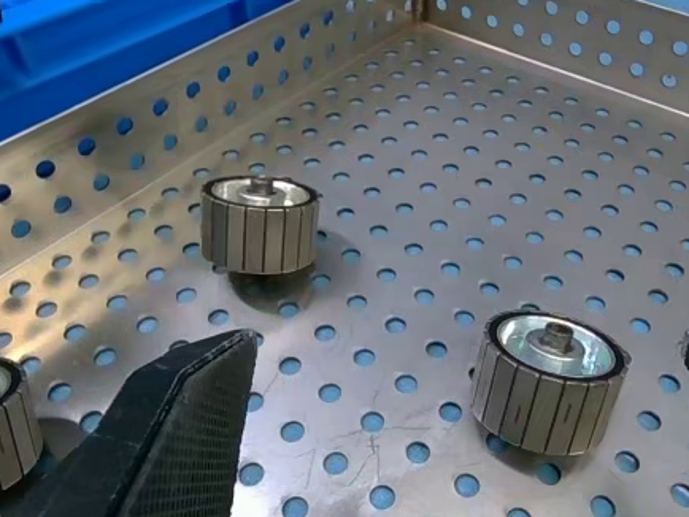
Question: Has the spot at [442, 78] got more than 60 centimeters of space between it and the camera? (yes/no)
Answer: No.

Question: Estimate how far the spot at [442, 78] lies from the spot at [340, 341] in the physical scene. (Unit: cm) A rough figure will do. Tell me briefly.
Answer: My estimate is 16 centimeters.

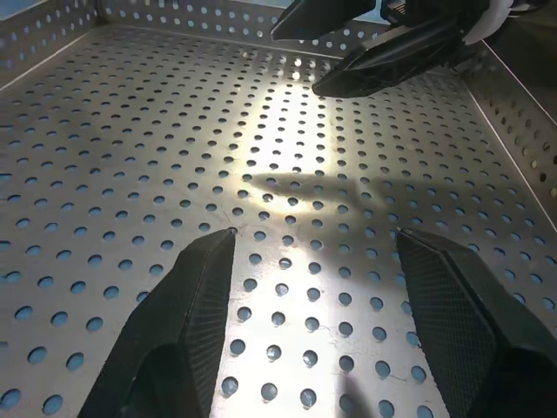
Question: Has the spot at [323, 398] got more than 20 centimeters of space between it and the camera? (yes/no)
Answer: No.

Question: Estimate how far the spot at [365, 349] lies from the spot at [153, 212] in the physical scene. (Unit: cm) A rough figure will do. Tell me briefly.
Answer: My estimate is 13 centimeters.

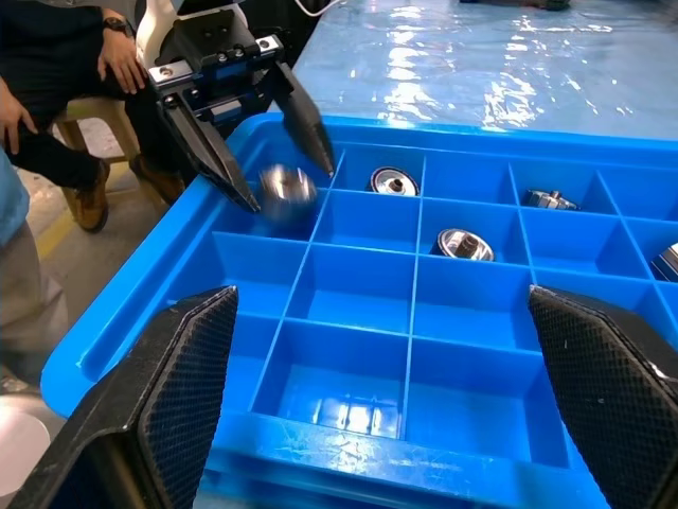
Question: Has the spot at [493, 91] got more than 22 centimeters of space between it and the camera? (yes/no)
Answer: Yes.

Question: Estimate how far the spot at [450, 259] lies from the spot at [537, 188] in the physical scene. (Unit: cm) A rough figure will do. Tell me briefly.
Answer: My estimate is 10 centimeters.

